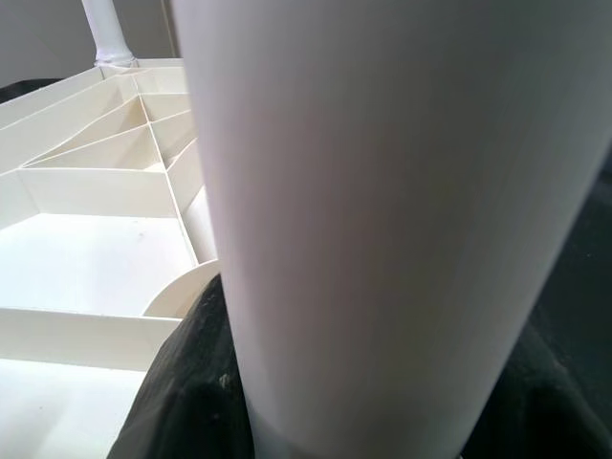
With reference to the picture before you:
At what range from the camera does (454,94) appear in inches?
1.53

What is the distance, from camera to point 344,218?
1.85 inches

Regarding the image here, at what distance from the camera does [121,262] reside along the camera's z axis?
21.6cm

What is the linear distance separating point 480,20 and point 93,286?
0.213m

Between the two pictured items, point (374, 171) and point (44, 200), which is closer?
point (374, 171)

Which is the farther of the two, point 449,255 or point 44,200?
point 44,200

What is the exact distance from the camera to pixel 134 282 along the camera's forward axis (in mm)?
204

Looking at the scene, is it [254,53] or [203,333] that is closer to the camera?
[254,53]

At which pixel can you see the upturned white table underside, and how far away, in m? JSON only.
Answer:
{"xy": [86, 240], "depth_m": 0.229}

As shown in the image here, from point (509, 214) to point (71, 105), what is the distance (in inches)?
15.91

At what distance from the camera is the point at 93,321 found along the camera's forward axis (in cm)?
13.9

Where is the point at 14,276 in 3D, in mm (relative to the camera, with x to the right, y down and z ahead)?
(-152, 27, 201)

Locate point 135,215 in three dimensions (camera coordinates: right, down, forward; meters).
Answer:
(-0.111, -0.007, 0.250)

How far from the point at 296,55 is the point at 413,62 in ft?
0.038

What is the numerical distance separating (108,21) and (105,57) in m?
0.039

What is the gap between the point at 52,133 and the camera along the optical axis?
0.316 meters

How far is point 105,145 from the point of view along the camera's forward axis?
276mm

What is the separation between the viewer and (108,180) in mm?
246
